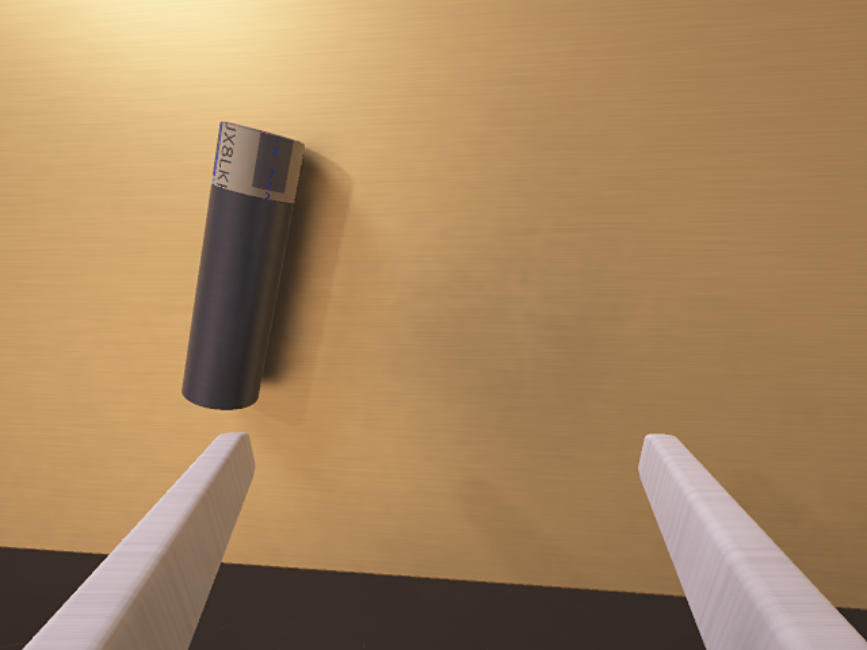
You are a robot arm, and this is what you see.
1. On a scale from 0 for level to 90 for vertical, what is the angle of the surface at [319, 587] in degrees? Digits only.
90
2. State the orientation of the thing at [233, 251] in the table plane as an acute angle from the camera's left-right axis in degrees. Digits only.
76
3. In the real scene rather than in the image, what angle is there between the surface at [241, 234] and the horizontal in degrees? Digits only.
18
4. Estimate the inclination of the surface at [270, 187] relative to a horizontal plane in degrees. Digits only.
45
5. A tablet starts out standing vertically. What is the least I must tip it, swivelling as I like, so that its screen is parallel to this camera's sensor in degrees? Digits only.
75
